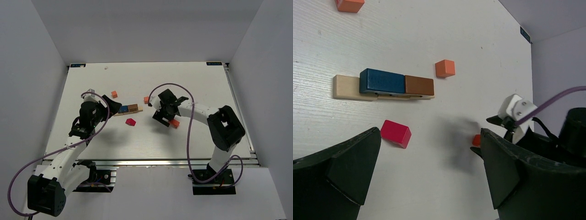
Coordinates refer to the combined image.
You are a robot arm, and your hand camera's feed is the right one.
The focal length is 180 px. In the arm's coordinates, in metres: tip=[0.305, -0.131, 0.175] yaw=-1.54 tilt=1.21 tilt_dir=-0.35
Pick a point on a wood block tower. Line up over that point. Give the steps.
Wood block tower: pixel (382, 84)
Where the gripper would land: (355, 136)
Error right in the picture ≈ 0.014 m
Error up in the picture ≈ 0.072 m
Picture right, in the arm's axes = (cos(yaw), sin(yaw)) = (cos(-1.54), sin(-1.54)) = (0.031, -1.000)
Picture up, in the arm's axes = (-sin(yaw), cos(yaw)) = (1.000, 0.031)
Move = error right * picture right + error up * picture up = 0.014 * (0.031, -1.000) + 0.072 * (1.000, 0.031) = (0.072, -0.012) m
Target = tip + move = (0.305, -0.131) + (0.072, -0.012) = (0.377, -0.143) m
Distance to move = sqrt(0.072^2 + (-0.012)^2) = 0.073 m
Lined up before moving (within 0.02 m)? 0.073 >= 0.02, so no
